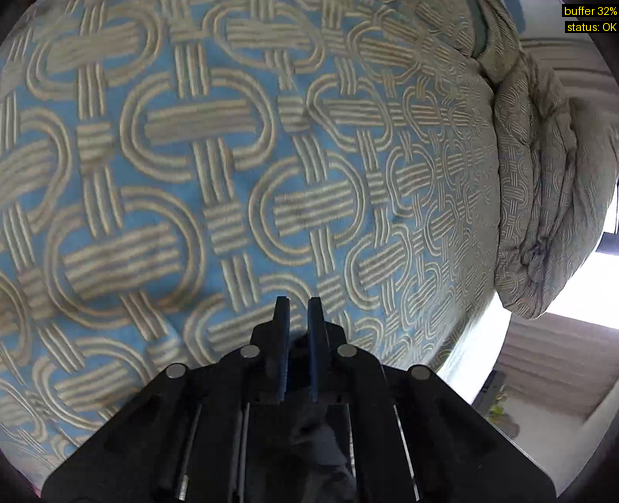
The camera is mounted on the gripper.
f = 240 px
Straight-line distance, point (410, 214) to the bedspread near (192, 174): 18.8cm.
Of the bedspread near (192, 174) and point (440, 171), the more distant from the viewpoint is point (440, 171).
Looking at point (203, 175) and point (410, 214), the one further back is point (410, 214).
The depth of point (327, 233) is 16.1cm.
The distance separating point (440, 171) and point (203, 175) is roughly 24.8cm.
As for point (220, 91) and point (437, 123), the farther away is point (437, 123).
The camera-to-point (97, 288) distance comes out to 8.6cm.
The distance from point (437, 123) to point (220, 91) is 24.2cm.
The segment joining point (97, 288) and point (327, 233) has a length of 14.5cm.
